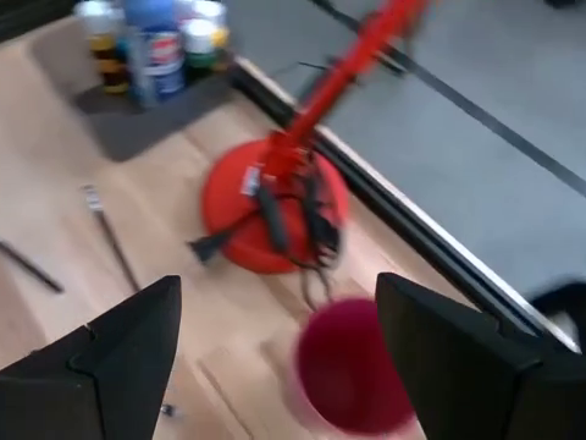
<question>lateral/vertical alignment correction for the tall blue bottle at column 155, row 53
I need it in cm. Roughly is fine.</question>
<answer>left by 10 centimetres, then up by 7 centimetres</answer>
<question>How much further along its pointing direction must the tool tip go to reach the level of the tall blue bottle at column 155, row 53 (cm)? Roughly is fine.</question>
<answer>32 centimetres</answer>
